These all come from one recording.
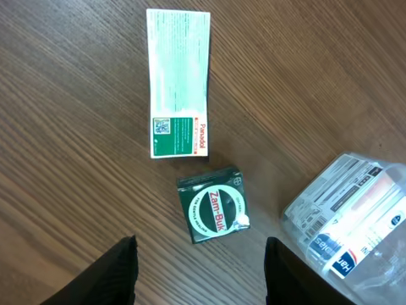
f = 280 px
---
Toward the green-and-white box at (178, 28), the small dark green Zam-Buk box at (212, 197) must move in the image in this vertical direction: up.
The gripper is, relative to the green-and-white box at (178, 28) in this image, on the right.
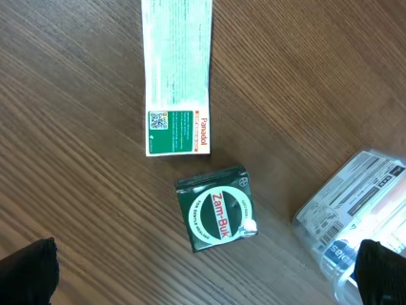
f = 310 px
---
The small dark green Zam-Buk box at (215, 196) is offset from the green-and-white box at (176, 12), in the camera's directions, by 1 in to the right, 5 in down and 2 in forward.
